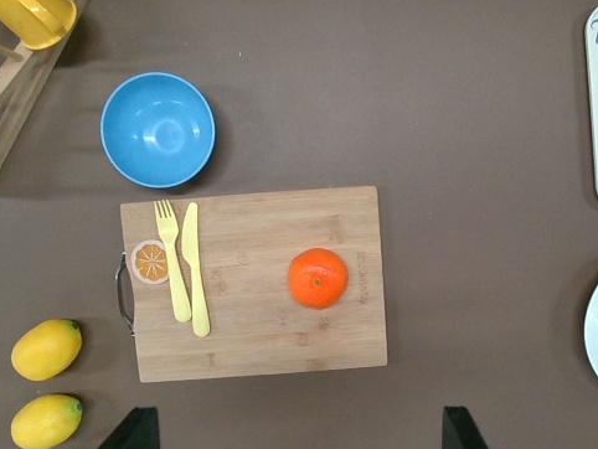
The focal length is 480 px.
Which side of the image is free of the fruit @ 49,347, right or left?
right
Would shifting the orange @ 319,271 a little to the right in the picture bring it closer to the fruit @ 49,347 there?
no
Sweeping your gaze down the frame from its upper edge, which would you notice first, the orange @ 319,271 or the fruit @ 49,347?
the orange
